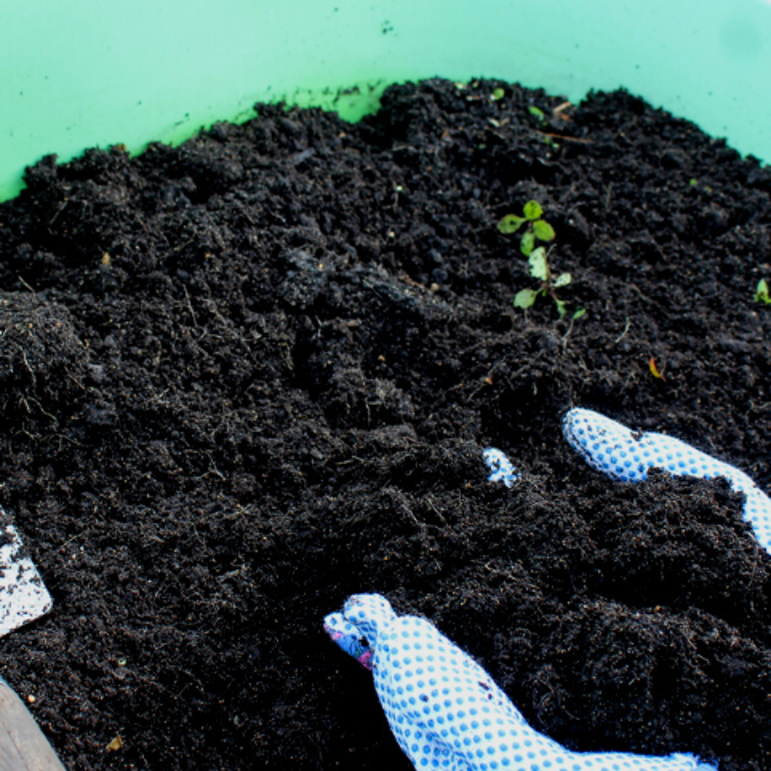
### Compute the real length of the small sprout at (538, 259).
2 inches

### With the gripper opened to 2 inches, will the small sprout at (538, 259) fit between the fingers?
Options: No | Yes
Yes

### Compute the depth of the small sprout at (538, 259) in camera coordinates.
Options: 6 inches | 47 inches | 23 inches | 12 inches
23 inches

